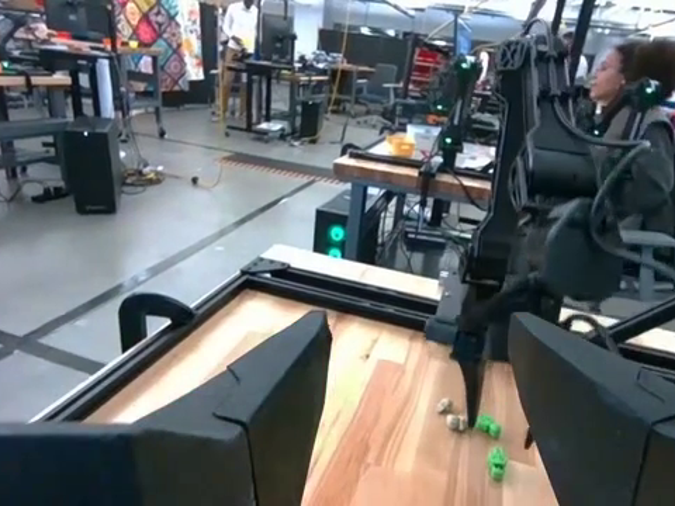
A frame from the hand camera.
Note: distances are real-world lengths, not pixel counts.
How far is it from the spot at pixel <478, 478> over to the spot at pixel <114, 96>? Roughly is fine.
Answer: I'd say 4.34 meters.
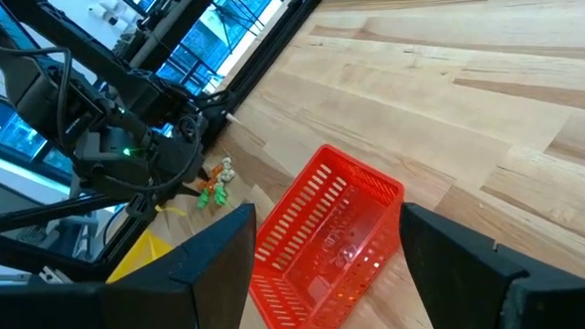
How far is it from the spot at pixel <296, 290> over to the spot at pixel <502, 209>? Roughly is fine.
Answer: I'd say 0.20 meters.
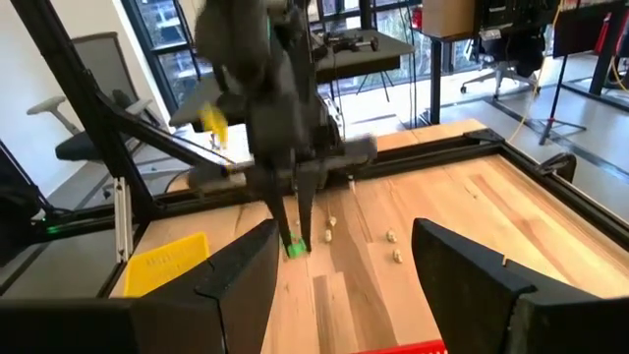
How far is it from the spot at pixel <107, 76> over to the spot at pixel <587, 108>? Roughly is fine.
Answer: I'd say 3.64 meters.
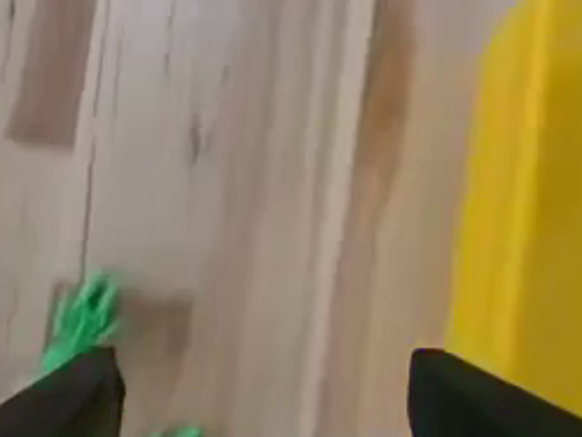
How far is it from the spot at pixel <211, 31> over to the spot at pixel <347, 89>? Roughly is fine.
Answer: I'd say 0.05 meters.
